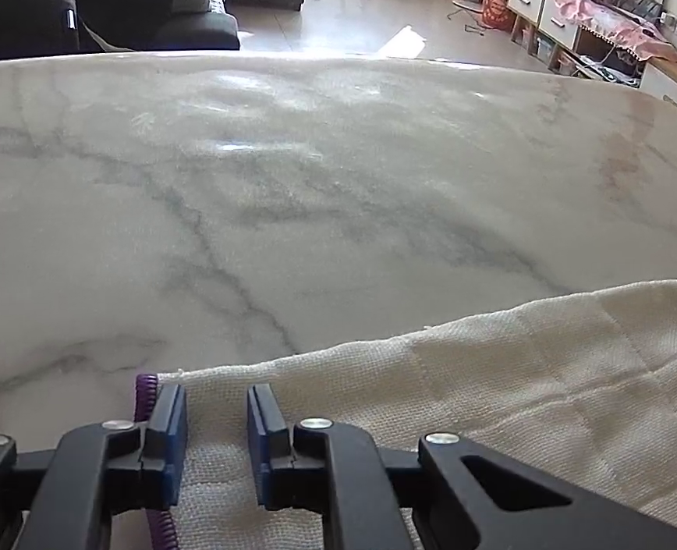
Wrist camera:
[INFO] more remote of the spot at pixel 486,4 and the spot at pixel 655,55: the spot at pixel 486,4
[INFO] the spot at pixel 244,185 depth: 0.271 m
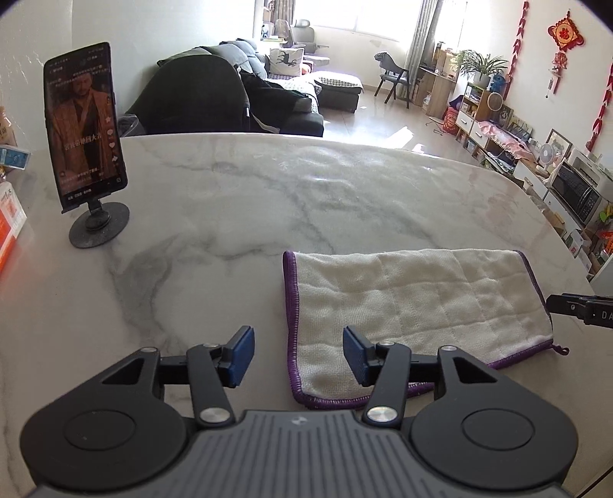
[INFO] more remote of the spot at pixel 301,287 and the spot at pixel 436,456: the spot at pixel 301,287
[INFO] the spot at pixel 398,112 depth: 3.363 m
